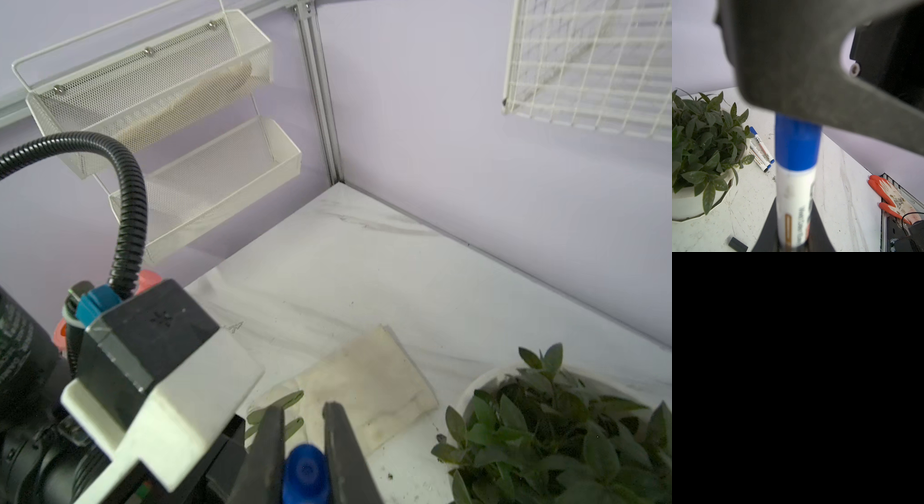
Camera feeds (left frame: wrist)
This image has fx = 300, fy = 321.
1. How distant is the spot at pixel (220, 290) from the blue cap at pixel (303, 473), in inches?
23.1 in
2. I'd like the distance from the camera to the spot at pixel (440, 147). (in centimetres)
53.5 cm
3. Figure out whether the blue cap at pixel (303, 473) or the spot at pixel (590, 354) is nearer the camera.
the blue cap at pixel (303, 473)
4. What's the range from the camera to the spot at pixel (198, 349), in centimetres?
8.6 cm
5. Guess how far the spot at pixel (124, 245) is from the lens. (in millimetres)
102 mm
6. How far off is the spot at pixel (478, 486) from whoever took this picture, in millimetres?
220 mm
